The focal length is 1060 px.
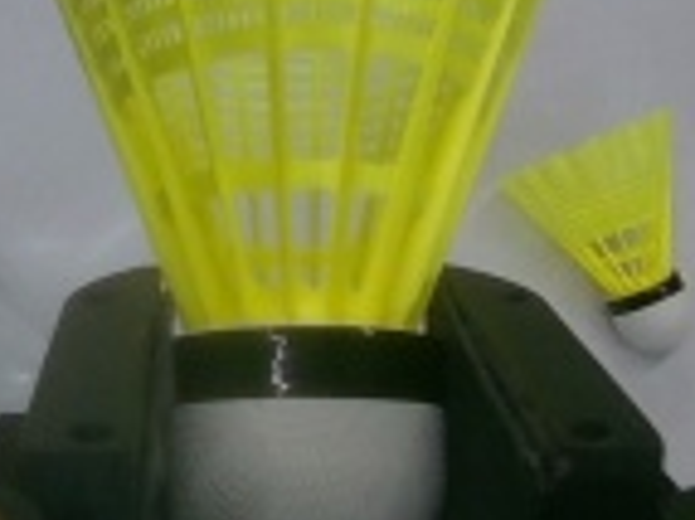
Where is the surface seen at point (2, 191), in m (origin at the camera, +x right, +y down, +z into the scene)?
(-0.124, -0.024, 0.364)

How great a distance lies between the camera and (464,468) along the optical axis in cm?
9.1

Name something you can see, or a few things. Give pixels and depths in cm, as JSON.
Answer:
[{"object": "held shuttlecock", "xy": [308, 75], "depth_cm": 9.2}]

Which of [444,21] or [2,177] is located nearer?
[444,21]

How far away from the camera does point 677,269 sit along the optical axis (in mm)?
391

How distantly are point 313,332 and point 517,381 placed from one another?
0.058 feet

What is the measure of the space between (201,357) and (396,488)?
0.020 meters

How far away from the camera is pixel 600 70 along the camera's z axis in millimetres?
456

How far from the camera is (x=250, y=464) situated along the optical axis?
0.289ft

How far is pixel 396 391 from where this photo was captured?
3.65 inches

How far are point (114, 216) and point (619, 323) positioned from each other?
0.604ft

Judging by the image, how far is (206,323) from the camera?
94 mm

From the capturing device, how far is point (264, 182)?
9.4 centimetres

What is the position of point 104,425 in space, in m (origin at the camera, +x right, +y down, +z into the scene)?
(-0.018, 0.012, 0.076)

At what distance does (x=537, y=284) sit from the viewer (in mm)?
406

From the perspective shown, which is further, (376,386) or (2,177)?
(2,177)
